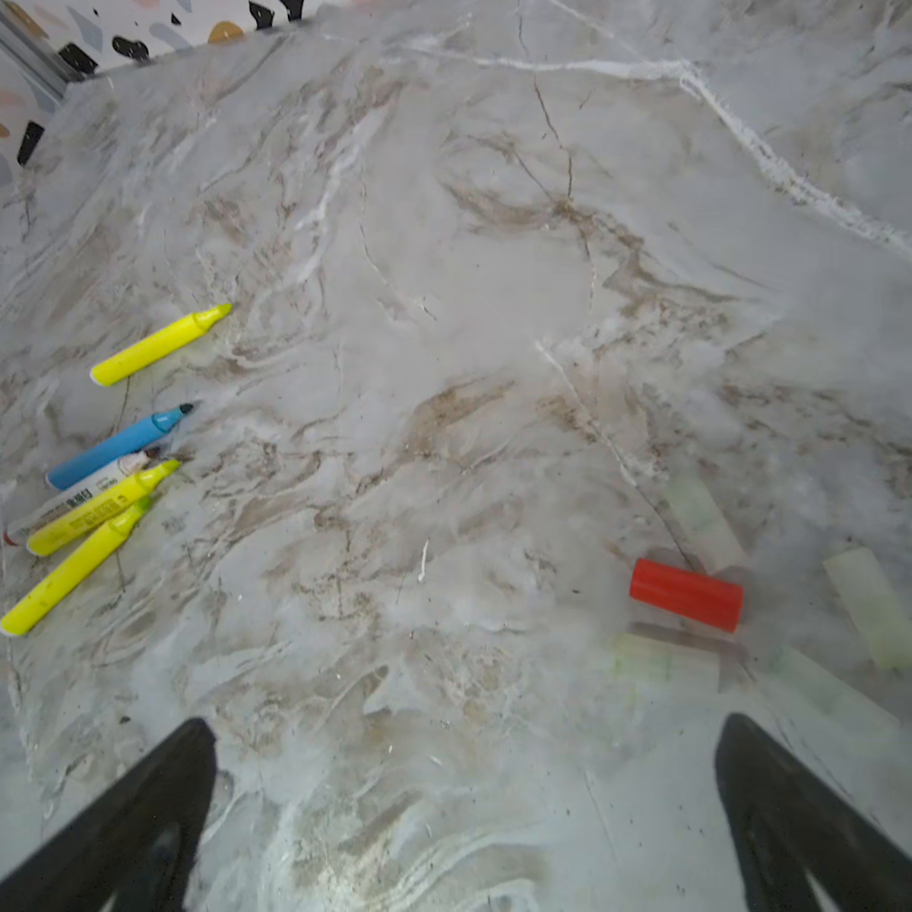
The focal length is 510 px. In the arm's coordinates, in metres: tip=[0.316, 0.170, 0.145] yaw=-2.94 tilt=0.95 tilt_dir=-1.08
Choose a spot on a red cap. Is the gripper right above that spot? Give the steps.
Red cap: at (683, 593)
Where the gripper would land: (581, 718)
Gap right in the image ≈ 0.044 m
Gap up in the image ≈ 0.039 m
Image right, in the arm's axes = (cos(yaw), sin(yaw)) = (cos(-2.94), sin(-2.94)) = (-0.980, -0.200)
Image up, in the arm's axes = (-sin(yaw), cos(yaw)) = (0.200, -0.980)
Move = gap right * image right + gap up * image up = 0.044 * (-0.980, -0.200) + 0.039 * (0.200, -0.980) = (-0.035, -0.047) m
Goal = tip + move = (0.316, 0.170) + (-0.035, -0.047) = (0.281, 0.123) m
Length of the move = sqrt((-0.035)^2 + (-0.047)^2) = 0.059 m
Lined up (within 0.02 m)? 0.059 >= 0.02, so no
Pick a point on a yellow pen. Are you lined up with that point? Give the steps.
Yellow pen: at (186, 327)
Where the gripper would land: (581, 718)
Gap right in the image ≈ -0.246 m
Gap up in the image ≈ 0.228 m
Image right, in the arm's axes = (cos(yaw), sin(yaw)) = (cos(-2.94), sin(-2.94)) = (-0.980, -0.200)
Image up, in the arm's axes = (-sin(yaw), cos(yaw)) = (0.200, -0.980)
Move = gap right * image right + gap up * image up = -0.246 * (-0.980, -0.200) + 0.228 * (0.200, -0.980) = (0.287, -0.174) m
Goal = tip + move = (0.316, 0.170) + (0.287, -0.174) = (0.603, -0.004) m
Length of the move = sqrt(0.287^2 + (-0.174)^2) = 0.336 m
Lined up (within 0.02 m)? 0.336 >= 0.02, so no
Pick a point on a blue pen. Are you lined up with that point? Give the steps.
Blue pen: at (151, 429)
Where the gripper would land: (581, 718)
Gap right in the image ≈ -0.260 m
Gap up in the image ≈ 0.158 m
Image right, in the arm's axes = (cos(yaw), sin(yaw)) = (cos(-2.94), sin(-2.94)) = (-0.980, -0.200)
Image up, in the arm's axes = (-sin(yaw), cos(yaw)) = (0.200, -0.980)
Move = gap right * image right + gap up * image up = -0.260 * (-0.980, -0.200) + 0.158 * (0.200, -0.980) = (0.286, -0.103) m
Goal = tip + move = (0.316, 0.170) + (0.286, -0.103) = (0.602, 0.067) m
Length of the move = sqrt(0.286^2 + (-0.103)^2) = 0.304 m
Lined up (within 0.02 m)? 0.304 >= 0.02, so no
